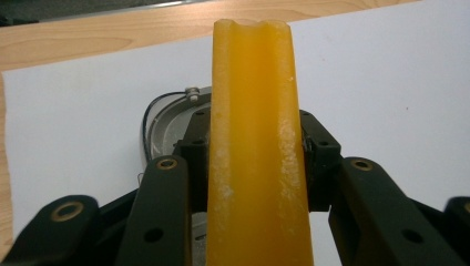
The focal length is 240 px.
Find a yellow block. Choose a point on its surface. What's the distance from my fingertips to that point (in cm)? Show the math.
Where the fingertips would meet: at (256, 137), depth ≈ 11.2 cm
Yellow block: at (258, 226), depth ≈ 7.2 cm
Forward = object depth - fingertip depth = 7.2 - 11.2 = -4.0 cm
Right of the fingertips ≈ -0.3 cm
Down from the fingertips ≈ 2.6 cm
Total distance = √(forward² + right² + down²) = √((-4.0)² + (-0.3)² + 2.6²) = 4.8 cm
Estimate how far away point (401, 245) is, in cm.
4.8
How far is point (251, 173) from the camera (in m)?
0.077
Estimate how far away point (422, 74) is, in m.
0.271
